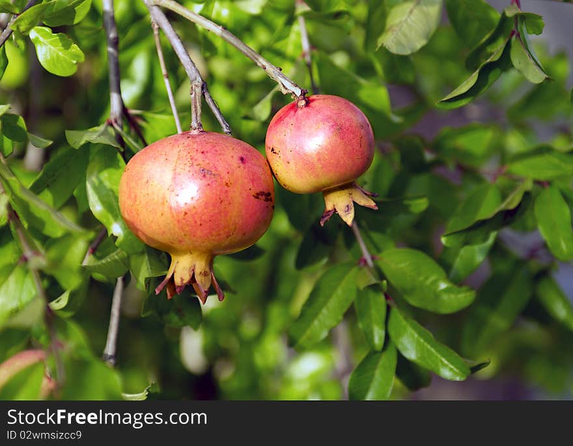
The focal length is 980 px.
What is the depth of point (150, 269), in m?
0.555
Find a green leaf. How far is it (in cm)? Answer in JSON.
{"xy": [108, 196], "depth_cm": 57.5}
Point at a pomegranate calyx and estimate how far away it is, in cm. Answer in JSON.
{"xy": [191, 275], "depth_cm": 52.9}
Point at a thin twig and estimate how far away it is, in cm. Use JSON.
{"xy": [165, 74], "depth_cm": 59.3}
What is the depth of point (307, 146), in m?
0.525
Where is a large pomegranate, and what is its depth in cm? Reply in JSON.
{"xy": [197, 203], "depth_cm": 50.1}
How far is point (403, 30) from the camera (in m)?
0.633
